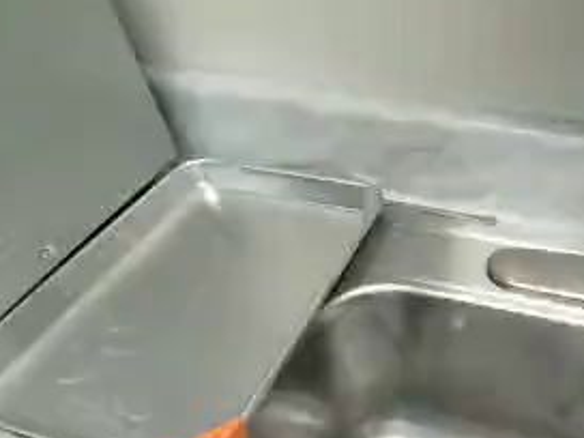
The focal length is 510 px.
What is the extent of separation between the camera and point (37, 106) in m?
0.485

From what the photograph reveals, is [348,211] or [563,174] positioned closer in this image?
[563,174]

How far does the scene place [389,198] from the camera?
0.541 metres

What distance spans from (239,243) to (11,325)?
7.46 inches

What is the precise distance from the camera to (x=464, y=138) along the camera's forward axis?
1.549 feet

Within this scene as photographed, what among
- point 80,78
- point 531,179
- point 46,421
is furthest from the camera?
point 80,78

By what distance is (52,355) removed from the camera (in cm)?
46.9

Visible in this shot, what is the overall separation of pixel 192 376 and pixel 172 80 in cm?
32.9

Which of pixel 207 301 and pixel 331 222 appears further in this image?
pixel 331 222

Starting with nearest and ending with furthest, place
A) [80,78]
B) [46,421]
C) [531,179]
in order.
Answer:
1. [46,421]
2. [531,179]
3. [80,78]

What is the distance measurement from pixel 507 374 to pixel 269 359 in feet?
0.713

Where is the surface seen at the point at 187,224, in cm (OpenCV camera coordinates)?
(-10.0, 1.0, 58.0)

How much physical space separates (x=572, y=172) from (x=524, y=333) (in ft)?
0.515

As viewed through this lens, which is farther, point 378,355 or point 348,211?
point 348,211

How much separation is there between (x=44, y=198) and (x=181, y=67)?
0.684 ft

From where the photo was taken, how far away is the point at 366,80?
0.521 meters

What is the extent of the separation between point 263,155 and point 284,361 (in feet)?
0.920

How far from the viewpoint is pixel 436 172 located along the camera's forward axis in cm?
50.5

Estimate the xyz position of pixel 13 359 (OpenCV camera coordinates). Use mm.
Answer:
(-214, 116, 467)

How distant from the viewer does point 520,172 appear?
45.9 centimetres

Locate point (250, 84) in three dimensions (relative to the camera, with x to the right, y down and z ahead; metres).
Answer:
(-0.035, -0.131, 0.580)

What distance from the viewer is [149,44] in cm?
62.9

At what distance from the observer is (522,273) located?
16.46 inches
